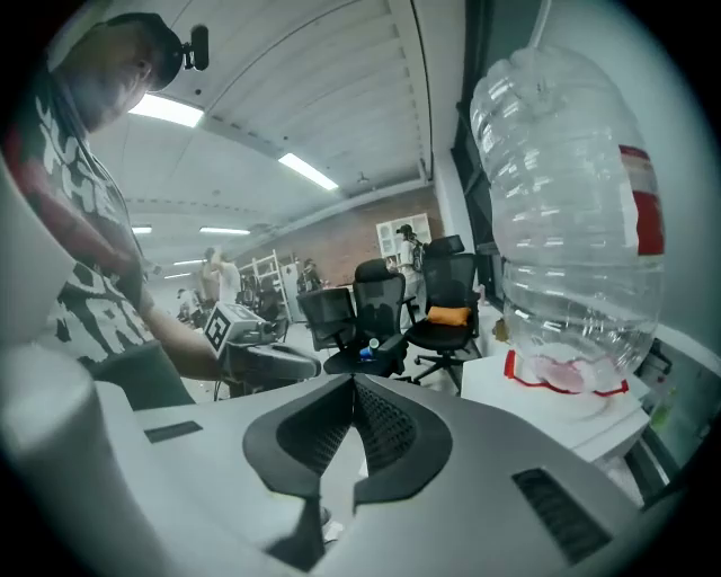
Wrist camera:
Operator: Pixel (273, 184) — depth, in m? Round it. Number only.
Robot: 2.54
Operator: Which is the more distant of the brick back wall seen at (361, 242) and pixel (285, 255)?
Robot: pixel (285, 255)
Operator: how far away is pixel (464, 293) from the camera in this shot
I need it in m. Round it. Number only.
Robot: 1.31
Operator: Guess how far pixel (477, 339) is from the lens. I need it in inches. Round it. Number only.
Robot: 59
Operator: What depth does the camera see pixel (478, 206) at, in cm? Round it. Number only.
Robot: 180
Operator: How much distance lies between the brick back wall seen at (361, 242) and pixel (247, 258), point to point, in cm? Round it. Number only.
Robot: 374
